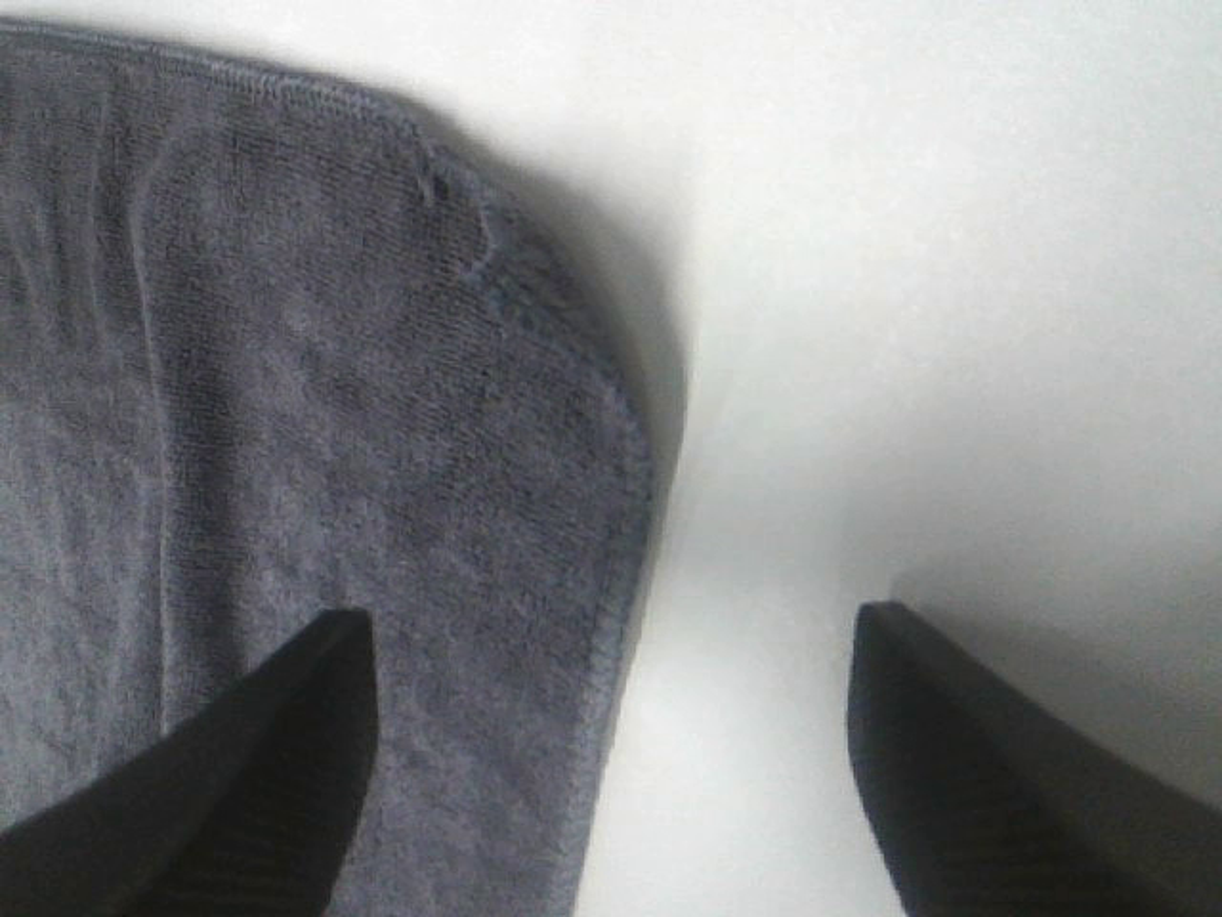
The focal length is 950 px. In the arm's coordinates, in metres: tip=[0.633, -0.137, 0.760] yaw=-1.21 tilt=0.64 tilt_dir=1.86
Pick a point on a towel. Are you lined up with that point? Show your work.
Towel: at (289, 423)
Where the gripper would land if lowered straight down: (734, 577)
Offset right in the image: about -0.105 m
Offset up in the image: about 0.003 m
Image right, in the arm's axes = (cos(yaw), sin(yaw)) = (cos(-1.21), sin(-1.21)) = (0.353, -0.936)
Image up, in the arm's axes = (-sin(yaw), cos(yaw)) = (0.936, 0.353)
Move = offset right * image right + offset up * image up = -0.105 * (0.353, -0.936) + 0.003 * (0.936, 0.353) = (-0.034, 0.099) m
Target = tip + move = (0.633, -0.137) + (-0.034, 0.099) = (0.599, -0.038) m
Distance to move = sqrt((-0.034)^2 + 0.099^2) = 0.105 m
Lined up (within 0.02 m)? 0.105 >= 0.02, so no
